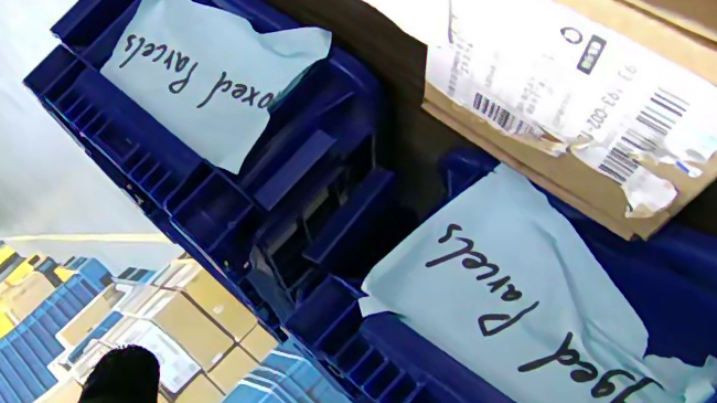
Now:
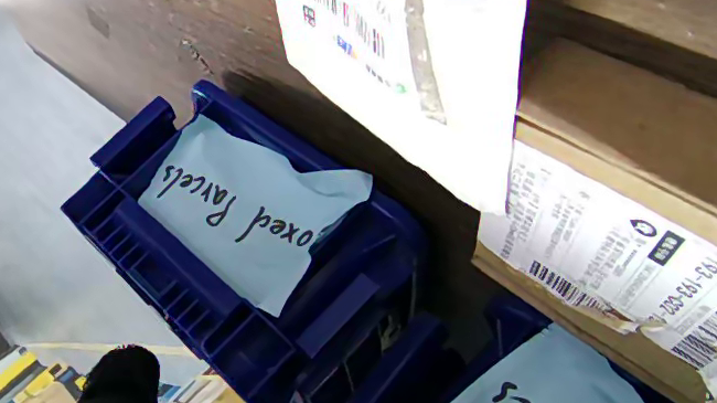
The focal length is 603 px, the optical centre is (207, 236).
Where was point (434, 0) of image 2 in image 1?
out of view
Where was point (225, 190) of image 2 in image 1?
[187, 57]
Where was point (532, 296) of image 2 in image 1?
[475, 133]
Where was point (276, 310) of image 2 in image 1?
[235, 168]
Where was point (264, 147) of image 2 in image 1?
[224, 10]
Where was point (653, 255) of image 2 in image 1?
[580, 65]
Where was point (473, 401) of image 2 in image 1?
[420, 243]
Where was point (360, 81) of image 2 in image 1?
out of view
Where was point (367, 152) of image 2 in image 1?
[326, 9]
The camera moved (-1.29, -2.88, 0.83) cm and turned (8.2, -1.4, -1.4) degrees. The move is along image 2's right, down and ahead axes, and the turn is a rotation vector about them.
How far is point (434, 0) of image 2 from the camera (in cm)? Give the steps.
In image 1: out of view, so can't triangulate
Depth by eye ≈ 15.6 cm
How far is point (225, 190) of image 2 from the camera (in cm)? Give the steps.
In image 1: (187, 57)
Lens distortion: small
With the camera's turn undone = (187, 57) rotated by (-8.2, 1.4, 1.4) degrees = (205, 147)
Disparity in y = 147 - 190 = -43 px
Pixels from centre = 147 - 236 = -89 px
Depth = (focal length * move down - pixels from centre * move ahead) / disparity = (603 * (-2.88) - (-89) * 0.83) / (-43) = (-1736.64 - (-73.87)) / (-43) = -1662.77 / (-43) = 38.7 cm
